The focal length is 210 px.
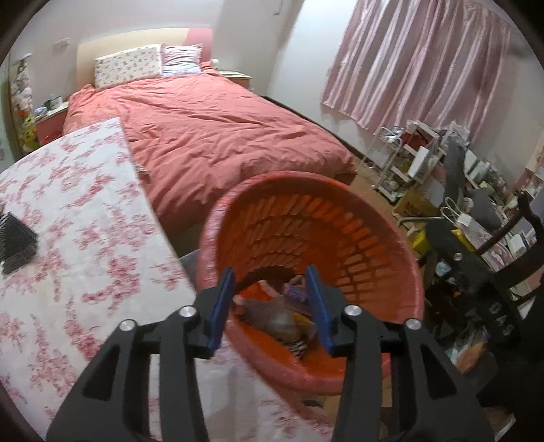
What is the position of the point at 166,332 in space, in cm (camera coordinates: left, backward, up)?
(3.8, -6.1, -4.0)

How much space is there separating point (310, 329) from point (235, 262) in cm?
17.6

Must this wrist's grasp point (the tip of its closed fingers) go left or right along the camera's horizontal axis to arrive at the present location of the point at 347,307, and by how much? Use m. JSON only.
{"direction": "right", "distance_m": 0.031}

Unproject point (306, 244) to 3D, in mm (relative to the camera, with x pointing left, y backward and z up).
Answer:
(-62, -370, -39)

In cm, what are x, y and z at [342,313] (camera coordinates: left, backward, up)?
(-2.8, -7.5, -3.6)

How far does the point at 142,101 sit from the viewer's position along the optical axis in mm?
978

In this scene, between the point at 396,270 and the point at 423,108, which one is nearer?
the point at 396,270

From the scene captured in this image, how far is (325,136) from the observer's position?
1.056 meters

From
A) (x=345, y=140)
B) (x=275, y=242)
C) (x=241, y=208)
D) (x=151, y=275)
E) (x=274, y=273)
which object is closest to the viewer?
(x=151, y=275)

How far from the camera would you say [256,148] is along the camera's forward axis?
0.765m

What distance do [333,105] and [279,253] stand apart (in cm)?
231.0

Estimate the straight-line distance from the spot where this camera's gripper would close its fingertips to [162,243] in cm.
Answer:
9.7

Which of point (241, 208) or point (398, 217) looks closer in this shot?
point (241, 208)

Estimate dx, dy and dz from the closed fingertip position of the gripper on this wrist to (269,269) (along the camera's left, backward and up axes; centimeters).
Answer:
(0.3, -28.4, -5.9)

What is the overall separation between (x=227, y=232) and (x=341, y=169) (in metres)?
0.949

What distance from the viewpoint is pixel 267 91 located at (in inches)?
106.50

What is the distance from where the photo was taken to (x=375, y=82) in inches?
63.15

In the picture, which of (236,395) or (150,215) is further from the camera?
(150,215)

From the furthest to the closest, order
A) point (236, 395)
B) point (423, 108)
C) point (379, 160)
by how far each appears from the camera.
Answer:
point (379, 160), point (423, 108), point (236, 395)

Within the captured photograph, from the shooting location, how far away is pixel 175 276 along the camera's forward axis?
0.144 metres

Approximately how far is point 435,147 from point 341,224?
159.6 cm

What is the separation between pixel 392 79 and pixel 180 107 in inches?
75.51

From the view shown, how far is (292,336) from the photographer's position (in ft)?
1.030

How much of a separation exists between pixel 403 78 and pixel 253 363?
2.331 m

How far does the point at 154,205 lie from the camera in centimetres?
50.3

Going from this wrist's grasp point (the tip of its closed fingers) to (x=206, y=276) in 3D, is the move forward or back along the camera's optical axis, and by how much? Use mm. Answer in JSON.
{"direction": "forward", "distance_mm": 28}

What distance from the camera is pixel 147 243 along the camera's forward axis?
15.4 cm
